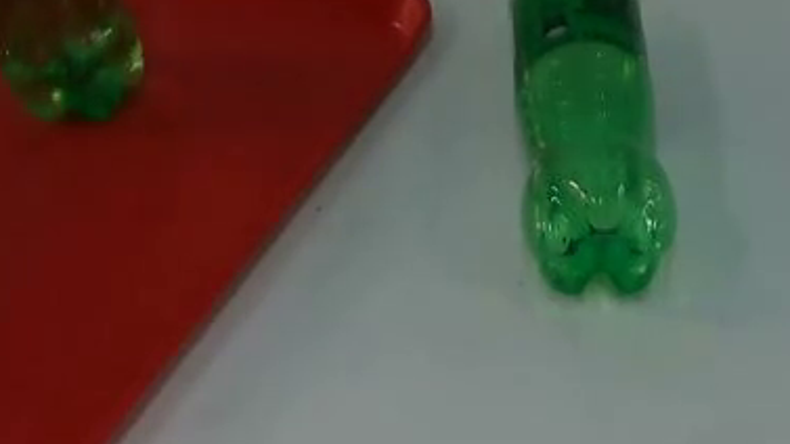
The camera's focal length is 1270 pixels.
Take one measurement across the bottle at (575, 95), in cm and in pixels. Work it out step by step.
Real span: about 5.5 cm
Edges: (519, 99), (650, 91)
Span in pixels = sqrt((650 - 519)^2 + (99 - 91)^2) = 131 px
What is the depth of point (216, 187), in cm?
56.2
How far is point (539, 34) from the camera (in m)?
0.54
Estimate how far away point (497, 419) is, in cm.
47.5
